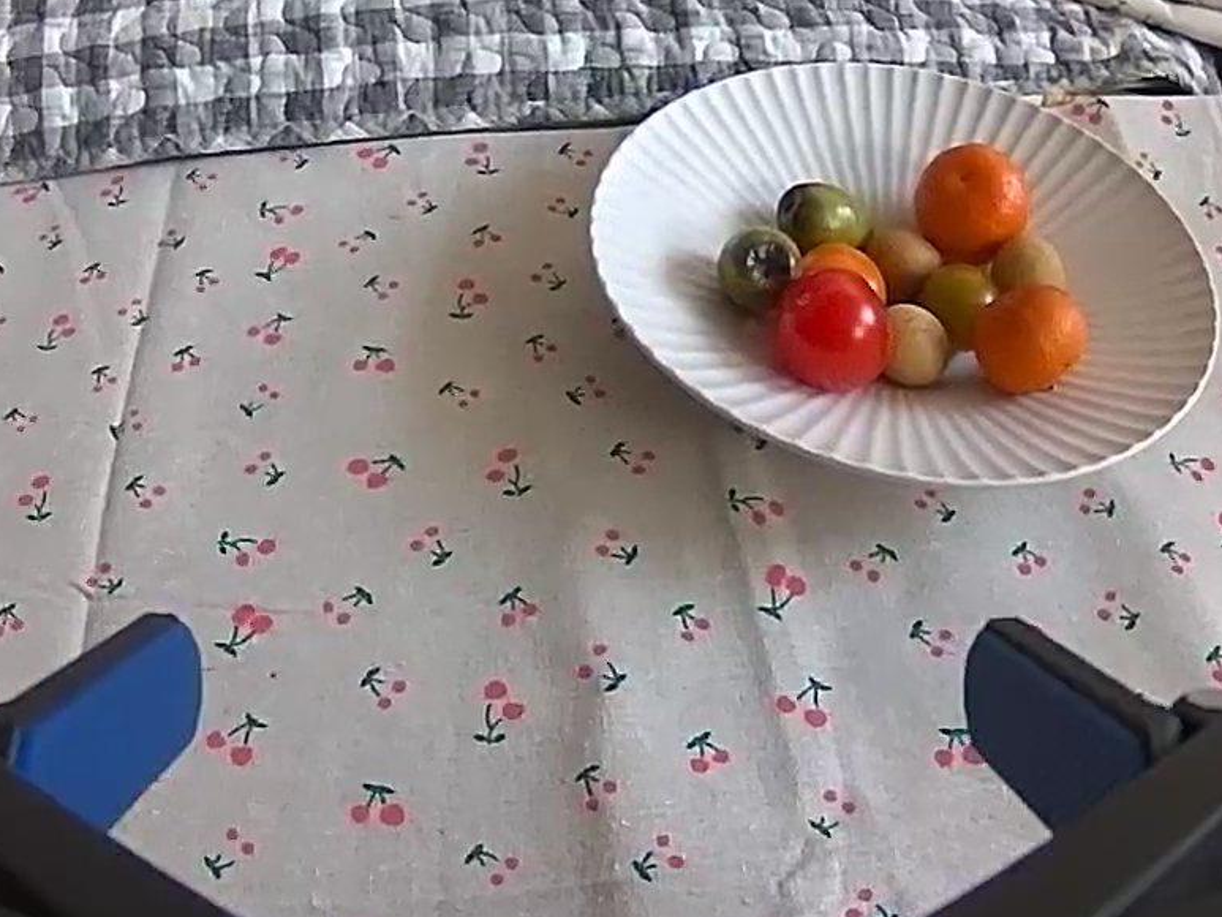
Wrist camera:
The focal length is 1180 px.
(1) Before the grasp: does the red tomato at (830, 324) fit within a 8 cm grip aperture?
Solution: yes
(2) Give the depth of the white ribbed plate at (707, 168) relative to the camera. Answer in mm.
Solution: 427
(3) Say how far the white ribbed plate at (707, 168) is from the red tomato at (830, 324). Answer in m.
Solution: 0.102
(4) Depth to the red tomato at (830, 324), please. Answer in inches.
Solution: 13.7
